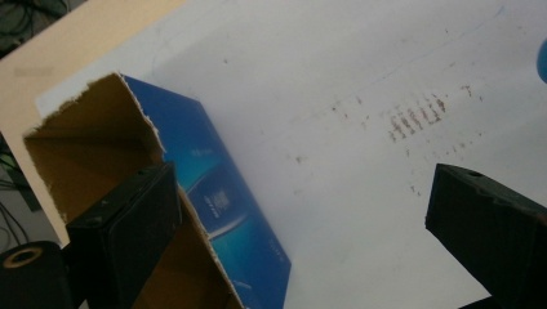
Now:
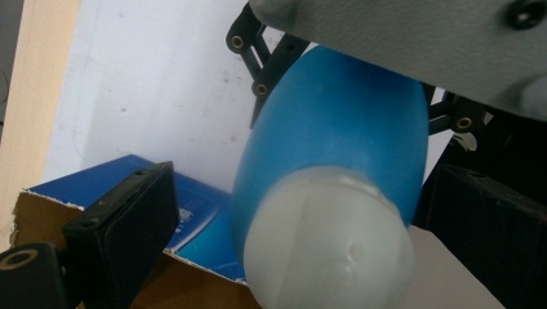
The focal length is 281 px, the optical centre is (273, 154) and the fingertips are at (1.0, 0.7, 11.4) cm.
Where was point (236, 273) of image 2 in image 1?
[248, 300]
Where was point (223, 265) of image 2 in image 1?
[241, 283]
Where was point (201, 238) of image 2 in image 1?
[232, 237]
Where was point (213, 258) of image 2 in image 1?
[236, 268]
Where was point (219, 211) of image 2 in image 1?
[248, 216]
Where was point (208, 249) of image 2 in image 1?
[234, 254]
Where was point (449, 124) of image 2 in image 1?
out of view
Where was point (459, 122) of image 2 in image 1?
out of view
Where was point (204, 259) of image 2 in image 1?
[230, 265]
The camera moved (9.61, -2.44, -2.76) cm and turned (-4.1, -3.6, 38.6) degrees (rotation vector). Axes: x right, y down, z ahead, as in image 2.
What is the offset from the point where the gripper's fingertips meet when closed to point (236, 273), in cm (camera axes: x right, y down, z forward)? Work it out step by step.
In image 1: (248, 300)
Lens distortion: small
Corrected for the turn = (248, 300) rotated by (4.1, 3.6, -38.6) degrees = (352, 256)
Parallax in x = 352 - 236 = 116 px
Pixels from centre = 352 - 273 = 79 px
Depth = (focal length · move right - pixels from centre · move ahead) / parallax = (281 · 9.61 - 79 · (-2.76)) / 116 = (2700.41 - (-218.04)) / 116 = 2918.45 / 116 = 25.2 cm
Right of the camera = (x - centre x) · depth / focal length = (236 - 273) · 25.2 / 281 = -3.3 cm
Down from the camera = (y - centre y) · depth / focal length = (273 - 154) · 25.2 / 281 = 10.7 cm
Offset = (right, down, depth) - fingertips = (-3.3, 10.7, 25.2) - (1.0, 0.7, 11.4) = (-4.3, 10.0, 13.8) cm
If I closed now, would that point be between the fingertips? no
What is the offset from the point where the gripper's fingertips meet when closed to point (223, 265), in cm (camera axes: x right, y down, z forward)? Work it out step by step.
In image 1: (241, 283)
Lens distortion: small
Corrected for the turn = (241, 283) rotated by (4.1, 3.6, -38.6) degrees = (337, 248)
Parallax in x = 337 - 223 = 114 px
Pixels from centre = 337 - 273 = 64 px
Depth = (focal length · move right - pixels from centre · move ahead) / parallax = (281 · 9.61 - 64 · (-2.76)) / 114 = (2700.41 - (-176.64)) / 114 = 2877.05 / 114 = 25.2 cm
Right of the camera = (x - centre x) · depth / focal length = (223 - 273) · 25.2 / 281 = -4.5 cm
Down from the camera = (y - centre y) · depth / focal length = (265 - 154) · 25.2 / 281 = 10.0 cm
Offset = (right, down, depth) - fingertips = (-4.5, 10.0, 25.2) - (1.0, 0.7, 11.4) = (-5.5, 9.3, 13.8) cm
If I closed now, would that point be between the fingertips? no
